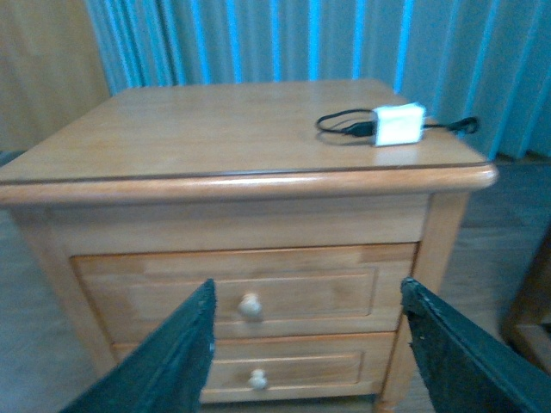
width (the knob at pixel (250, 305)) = 2.5 cm
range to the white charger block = 33.6 cm
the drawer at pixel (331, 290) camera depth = 39.8 cm
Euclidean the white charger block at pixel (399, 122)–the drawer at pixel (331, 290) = 19.8 cm
